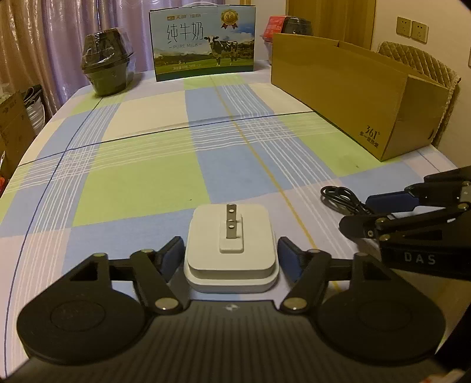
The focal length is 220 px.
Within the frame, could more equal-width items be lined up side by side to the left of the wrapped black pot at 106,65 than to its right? no
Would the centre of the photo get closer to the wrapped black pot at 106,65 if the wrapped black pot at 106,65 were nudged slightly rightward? yes
